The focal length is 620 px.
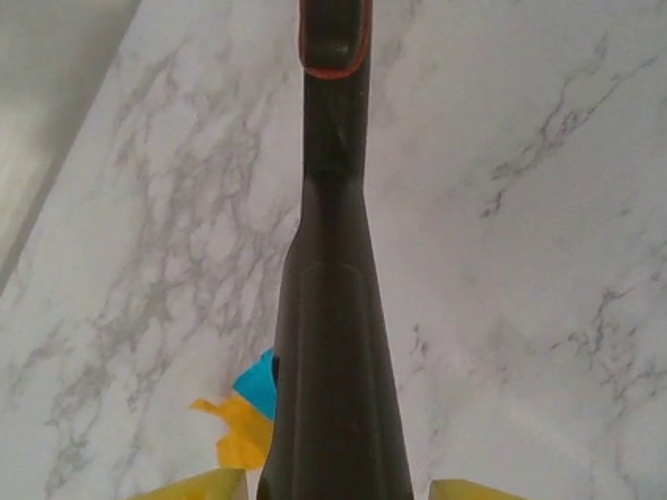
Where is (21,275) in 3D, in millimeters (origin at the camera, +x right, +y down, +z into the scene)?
(-266, 22, 527)

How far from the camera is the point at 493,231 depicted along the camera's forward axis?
29.6cm

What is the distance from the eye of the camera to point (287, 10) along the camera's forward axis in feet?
1.297

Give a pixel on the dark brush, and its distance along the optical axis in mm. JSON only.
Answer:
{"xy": [332, 264], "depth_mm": 121}

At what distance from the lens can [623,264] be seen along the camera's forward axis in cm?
26.1

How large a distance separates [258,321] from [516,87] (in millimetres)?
194

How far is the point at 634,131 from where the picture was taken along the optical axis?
0.874 feet

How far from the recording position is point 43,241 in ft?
1.687

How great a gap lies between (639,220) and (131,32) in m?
0.399

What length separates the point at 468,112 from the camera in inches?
12.34

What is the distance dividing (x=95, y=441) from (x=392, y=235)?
0.897ft

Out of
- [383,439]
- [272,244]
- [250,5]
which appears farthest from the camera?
[250,5]

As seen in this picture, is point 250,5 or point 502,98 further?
point 250,5

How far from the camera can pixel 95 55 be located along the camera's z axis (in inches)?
19.63

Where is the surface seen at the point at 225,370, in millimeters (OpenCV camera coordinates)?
(-66, 74, 379)

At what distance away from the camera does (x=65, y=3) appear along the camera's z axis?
46.2 cm

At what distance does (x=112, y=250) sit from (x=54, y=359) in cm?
10.3
